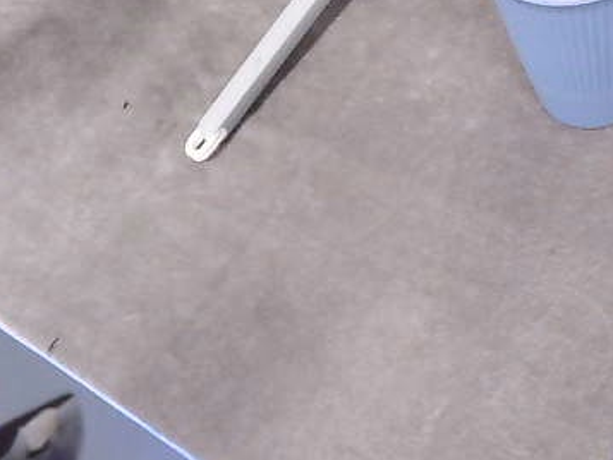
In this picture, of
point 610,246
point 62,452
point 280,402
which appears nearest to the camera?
point 62,452

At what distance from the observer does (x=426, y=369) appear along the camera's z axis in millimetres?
353

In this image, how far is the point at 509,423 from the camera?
32.9cm

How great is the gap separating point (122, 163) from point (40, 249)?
2.80 inches

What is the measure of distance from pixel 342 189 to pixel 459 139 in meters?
0.07

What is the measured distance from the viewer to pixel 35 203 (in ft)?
1.63

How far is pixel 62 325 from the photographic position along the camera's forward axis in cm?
44.8

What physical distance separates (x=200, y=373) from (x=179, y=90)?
0.19 metres

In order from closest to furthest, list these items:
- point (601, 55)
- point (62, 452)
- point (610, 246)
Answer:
point (62, 452) < point (601, 55) < point (610, 246)

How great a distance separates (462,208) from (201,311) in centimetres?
14.8

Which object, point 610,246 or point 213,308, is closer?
point 610,246

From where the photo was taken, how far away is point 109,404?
415 mm

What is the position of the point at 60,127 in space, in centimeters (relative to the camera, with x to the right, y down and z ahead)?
(-15.8, -6.6, 51.7)

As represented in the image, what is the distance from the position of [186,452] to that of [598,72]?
25.9 cm

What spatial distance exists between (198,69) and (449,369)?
255 mm

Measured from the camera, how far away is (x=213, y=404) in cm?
38.9

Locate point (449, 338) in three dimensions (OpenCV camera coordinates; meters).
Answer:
(0.066, 0.051, 0.355)

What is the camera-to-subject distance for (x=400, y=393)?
35.3 centimetres

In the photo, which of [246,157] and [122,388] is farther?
[246,157]

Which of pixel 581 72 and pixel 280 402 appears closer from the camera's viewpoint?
pixel 581 72

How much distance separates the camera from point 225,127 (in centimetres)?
45.7

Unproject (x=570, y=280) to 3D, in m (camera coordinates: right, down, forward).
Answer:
(0.120, 0.023, 0.344)

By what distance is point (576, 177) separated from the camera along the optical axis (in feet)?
1.19
